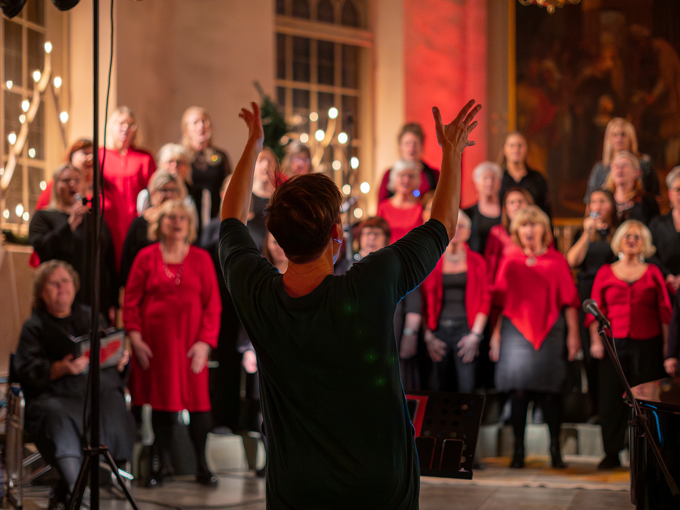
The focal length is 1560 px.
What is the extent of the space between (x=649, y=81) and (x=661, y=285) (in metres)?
8.01

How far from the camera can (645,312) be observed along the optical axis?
10.00 m

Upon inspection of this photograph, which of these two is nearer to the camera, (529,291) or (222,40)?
(529,291)

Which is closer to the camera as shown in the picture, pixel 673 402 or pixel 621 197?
pixel 673 402

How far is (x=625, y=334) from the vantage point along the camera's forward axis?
10021 millimetres

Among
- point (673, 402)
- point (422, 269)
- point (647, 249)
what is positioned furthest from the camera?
point (647, 249)

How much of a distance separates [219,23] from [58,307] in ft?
27.8

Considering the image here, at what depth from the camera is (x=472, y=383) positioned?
10.3m

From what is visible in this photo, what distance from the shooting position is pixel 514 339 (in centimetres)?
1030

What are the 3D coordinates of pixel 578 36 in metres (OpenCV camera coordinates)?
(2.80, -2.56, 18.31)

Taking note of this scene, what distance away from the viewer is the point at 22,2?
672cm

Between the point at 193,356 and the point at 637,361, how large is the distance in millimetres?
2825

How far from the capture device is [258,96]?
1697cm

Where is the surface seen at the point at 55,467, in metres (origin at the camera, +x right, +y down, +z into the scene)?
(-1.44, 1.08, 7.88)

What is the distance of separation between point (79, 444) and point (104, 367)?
0.68 m

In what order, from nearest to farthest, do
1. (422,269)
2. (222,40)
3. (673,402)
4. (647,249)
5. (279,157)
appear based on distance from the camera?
1. (422,269)
2. (673,402)
3. (647,249)
4. (279,157)
5. (222,40)

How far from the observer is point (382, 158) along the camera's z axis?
18968mm

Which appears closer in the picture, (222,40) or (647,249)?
(647,249)

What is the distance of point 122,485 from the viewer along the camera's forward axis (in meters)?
5.89

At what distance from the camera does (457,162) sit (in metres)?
3.60

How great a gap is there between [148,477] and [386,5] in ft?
35.1

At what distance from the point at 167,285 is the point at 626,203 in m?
3.48

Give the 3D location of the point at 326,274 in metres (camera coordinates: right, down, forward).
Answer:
(-0.03, 0.04, 3.39)
